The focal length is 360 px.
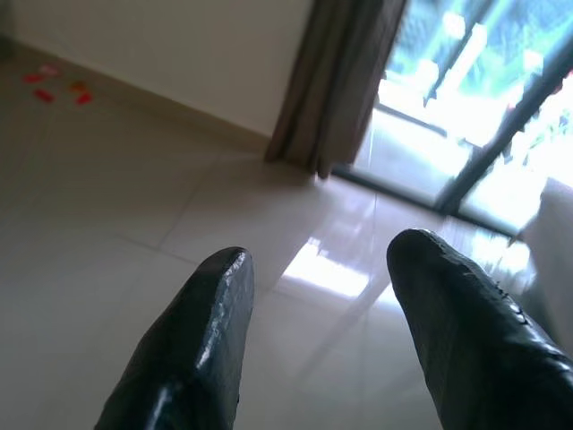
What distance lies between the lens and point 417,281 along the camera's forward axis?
86 millimetres

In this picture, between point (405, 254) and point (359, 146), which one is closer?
point (405, 254)

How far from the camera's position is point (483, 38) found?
3.387ft

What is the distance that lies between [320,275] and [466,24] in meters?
0.82

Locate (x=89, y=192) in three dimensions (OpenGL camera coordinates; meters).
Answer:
(-0.512, 0.068, -0.930)

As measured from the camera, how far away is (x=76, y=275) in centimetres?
82.5

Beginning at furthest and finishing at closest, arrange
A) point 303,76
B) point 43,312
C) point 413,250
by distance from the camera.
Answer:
point 303,76
point 43,312
point 413,250

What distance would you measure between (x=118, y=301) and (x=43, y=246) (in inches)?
8.71

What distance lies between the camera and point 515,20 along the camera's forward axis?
3.231 ft

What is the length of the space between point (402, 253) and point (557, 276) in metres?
1.06

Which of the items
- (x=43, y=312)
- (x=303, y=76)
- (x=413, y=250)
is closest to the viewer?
(x=413, y=250)

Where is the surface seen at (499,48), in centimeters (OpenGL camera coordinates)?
(61.1, 49.1, -103.9)

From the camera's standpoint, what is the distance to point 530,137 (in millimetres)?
1353

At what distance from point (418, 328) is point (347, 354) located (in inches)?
34.45

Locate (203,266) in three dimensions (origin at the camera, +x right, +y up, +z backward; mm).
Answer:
(-20, -11, -85)

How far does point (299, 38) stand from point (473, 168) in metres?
0.70

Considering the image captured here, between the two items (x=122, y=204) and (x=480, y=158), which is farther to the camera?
(x=480, y=158)

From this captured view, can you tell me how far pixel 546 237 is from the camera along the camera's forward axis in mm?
1006

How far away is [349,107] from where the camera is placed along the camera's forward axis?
1010mm

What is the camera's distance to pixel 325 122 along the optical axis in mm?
1047

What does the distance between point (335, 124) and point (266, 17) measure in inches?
13.62

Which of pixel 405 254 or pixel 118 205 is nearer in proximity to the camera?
pixel 405 254

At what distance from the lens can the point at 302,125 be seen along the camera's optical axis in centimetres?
107.8
